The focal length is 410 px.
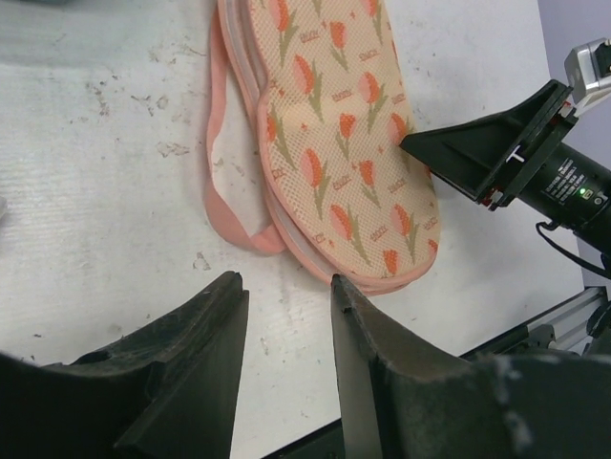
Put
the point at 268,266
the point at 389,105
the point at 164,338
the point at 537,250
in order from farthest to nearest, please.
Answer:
the point at 537,250, the point at 389,105, the point at 268,266, the point at 164,338

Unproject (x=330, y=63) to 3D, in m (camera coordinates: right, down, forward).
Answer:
(0.021, -0.135, 0.339)

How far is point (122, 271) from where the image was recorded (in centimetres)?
25.2

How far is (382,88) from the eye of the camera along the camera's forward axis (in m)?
0.365

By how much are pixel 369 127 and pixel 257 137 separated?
10.1 cm

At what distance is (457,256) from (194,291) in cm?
30.6

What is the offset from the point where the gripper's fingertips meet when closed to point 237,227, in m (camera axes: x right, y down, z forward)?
(-0.042, -0.020, 0.146)

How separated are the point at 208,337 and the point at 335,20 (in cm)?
31.7

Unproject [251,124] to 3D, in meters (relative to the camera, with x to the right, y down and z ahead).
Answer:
(-0.041, -0.080, 0.315)

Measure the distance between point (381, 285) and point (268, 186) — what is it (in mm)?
123

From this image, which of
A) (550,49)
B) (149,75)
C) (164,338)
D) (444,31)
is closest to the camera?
(164,338)

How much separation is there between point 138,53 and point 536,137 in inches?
11.42

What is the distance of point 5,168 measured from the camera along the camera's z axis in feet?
0.727

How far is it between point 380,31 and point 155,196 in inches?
9.92

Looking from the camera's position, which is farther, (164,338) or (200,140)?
(200,140)

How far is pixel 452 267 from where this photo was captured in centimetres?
45.3

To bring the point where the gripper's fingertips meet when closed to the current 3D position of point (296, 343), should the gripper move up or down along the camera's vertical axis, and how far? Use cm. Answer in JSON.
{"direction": "down", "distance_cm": 7.1}

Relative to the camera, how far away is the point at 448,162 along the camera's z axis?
34.4 cm

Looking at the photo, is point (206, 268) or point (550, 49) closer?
point (206, 268)

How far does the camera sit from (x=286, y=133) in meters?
0.307

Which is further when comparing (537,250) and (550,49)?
(550,49)

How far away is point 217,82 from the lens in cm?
30.4

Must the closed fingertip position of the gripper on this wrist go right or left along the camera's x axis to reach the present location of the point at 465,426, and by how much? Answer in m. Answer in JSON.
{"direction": "right", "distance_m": 0.020}

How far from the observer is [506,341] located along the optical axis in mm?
503

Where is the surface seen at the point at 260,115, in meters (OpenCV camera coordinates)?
(-0.033, -0.082, 0.297)

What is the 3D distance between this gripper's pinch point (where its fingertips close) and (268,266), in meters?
0.167

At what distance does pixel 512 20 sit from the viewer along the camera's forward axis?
603 mm
